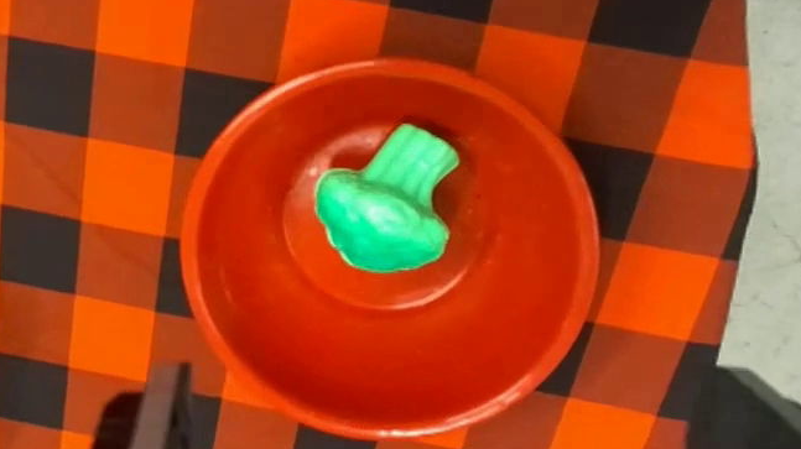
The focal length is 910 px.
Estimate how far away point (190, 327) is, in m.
0.450
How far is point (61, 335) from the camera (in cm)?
46.4
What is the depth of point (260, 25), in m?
0.385
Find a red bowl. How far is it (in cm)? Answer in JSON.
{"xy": [399, 353], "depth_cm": 41.2}
